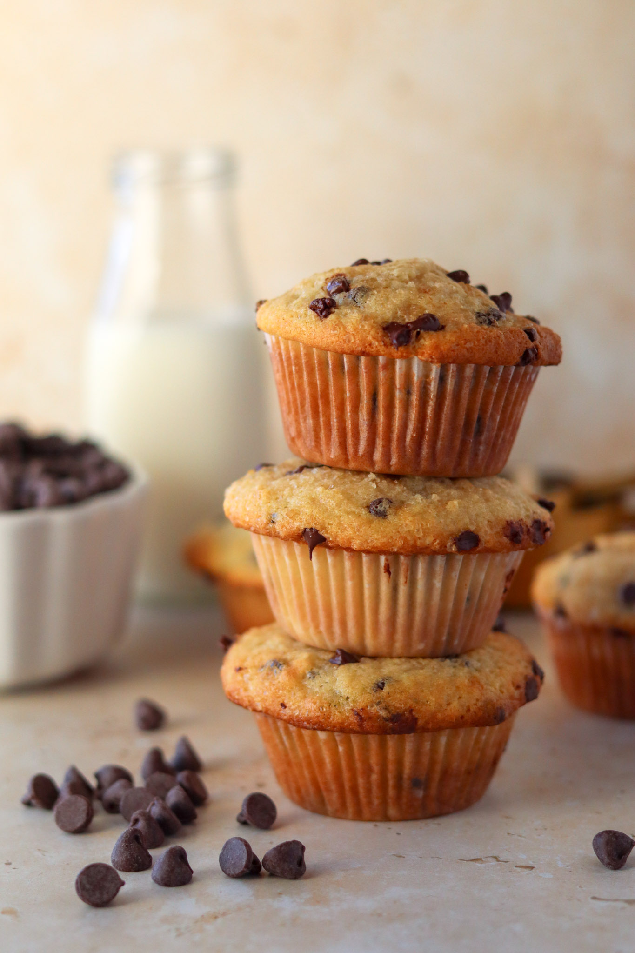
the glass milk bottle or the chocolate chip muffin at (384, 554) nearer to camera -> The chocolate chip muffin
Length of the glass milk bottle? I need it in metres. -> Roughly 0.157 m
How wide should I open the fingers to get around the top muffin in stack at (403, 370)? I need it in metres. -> Roughly 0.059 m
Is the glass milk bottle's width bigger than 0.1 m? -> Nope
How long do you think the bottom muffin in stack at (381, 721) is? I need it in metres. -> Roughly 0.066 m
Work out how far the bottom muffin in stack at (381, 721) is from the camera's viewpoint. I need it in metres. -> Roughly 0.345 m
